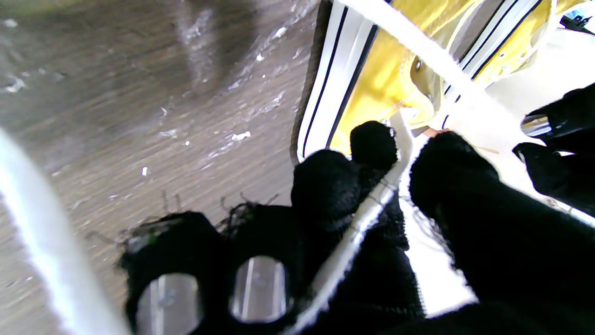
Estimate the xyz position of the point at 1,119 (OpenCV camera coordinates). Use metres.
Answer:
(-0.104, -0.018, 0.088)

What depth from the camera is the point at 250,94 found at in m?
0.16

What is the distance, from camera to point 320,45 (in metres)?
0.17

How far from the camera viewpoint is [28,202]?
11.6 centimetres

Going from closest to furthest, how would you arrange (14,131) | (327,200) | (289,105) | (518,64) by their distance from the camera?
1. (327,200)
2. (14,131)
3. (289,105)
4. (518,64)

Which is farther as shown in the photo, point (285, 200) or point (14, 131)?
point (285, 200)

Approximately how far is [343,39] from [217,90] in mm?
88

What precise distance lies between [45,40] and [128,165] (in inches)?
2.79

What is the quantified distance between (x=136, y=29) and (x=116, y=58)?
0.01 meters

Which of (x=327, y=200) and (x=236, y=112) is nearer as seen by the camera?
(x=327, y=200)

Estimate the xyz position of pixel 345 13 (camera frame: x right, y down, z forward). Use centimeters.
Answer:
(3.1, -9.7, 15.5)

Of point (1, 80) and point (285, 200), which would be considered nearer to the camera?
point (1, 80)

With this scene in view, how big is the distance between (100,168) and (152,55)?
66 mm

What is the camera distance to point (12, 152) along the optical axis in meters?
0.10

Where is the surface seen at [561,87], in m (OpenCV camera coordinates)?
(0.604, -0.191, 0.565)

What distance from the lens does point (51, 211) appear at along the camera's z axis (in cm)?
12.7

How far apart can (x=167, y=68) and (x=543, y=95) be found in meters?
0.77

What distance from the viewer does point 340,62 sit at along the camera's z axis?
0.18 m

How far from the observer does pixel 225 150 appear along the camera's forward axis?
184mm

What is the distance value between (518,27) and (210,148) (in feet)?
1.18

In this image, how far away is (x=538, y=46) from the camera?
288 mm

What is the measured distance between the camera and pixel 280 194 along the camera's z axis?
0.33 metres

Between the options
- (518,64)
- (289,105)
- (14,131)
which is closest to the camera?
(14,131)
